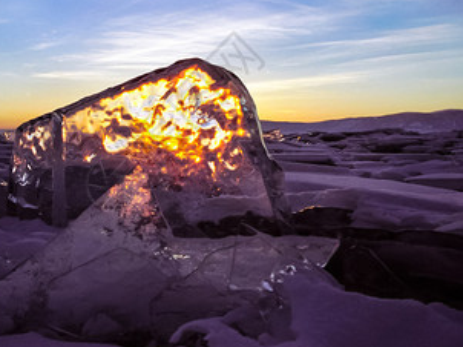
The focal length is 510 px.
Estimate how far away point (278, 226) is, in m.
1.278
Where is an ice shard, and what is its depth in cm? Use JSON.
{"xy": [149, 154], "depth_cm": 135.6}
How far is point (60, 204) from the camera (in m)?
1.643
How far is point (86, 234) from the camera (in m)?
1.156
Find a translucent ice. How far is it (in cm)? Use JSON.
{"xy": [132, 281], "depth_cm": 104.9}
